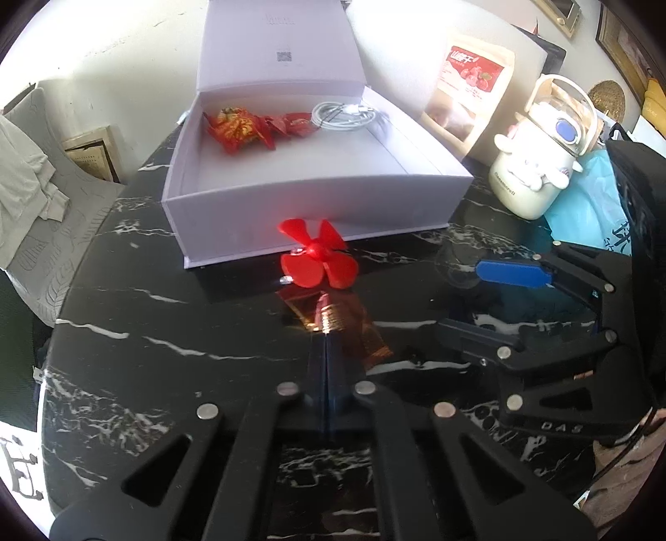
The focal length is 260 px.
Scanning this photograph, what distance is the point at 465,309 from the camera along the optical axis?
0.557ft

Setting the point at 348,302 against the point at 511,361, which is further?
the point at 348,302

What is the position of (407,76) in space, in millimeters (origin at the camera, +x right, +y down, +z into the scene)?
(120, -275, 278)

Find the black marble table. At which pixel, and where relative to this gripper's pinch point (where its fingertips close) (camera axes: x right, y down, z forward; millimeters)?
(146,332), offset (-112, 7, -2)

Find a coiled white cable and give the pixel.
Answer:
[345, 116]

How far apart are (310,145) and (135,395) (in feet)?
0.912

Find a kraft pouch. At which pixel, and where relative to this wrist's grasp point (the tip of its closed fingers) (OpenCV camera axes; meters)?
[470, 95], offset (0.158, -0.220, 0.065)

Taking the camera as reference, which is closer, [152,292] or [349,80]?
[152,292]

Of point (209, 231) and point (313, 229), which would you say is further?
point (313, 229)

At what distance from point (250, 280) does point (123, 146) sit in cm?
80.4

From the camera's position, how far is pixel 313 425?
67mm

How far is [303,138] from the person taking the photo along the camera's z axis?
0.879 feet

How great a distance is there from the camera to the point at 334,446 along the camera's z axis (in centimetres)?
11.1

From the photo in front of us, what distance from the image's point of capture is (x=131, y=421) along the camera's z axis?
0.095 metres

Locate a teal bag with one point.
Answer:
(591, 207)

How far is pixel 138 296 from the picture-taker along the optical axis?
0.463ft

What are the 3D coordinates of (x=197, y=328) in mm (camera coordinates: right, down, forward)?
(-76, 37, 138)

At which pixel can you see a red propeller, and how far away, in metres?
(316, 253), 0.143 metres

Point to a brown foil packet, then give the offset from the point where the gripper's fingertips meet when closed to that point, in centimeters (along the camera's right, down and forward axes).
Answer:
(333, 316), offset (0.5, -0.7, 1.1)

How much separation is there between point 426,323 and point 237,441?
0.460ft

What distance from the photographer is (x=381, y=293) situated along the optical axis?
16.9 centimetres

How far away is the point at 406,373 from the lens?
5.45 inches

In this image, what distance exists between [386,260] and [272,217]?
0.088 meters
